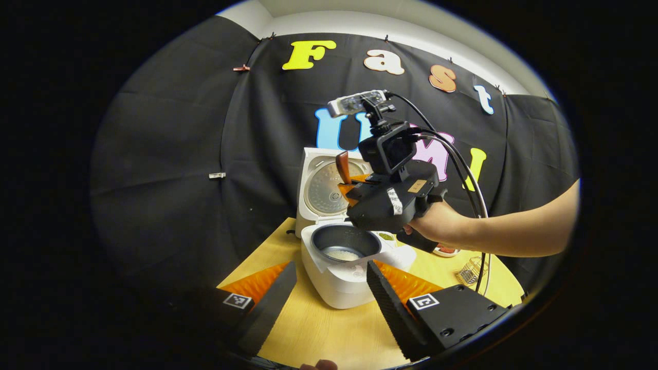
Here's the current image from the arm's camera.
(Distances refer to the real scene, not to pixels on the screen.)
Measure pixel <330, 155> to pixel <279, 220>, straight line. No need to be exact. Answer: 0.65 m
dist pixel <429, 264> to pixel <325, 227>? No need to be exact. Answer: 0.47 m
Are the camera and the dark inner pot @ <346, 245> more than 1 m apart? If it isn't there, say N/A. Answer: no
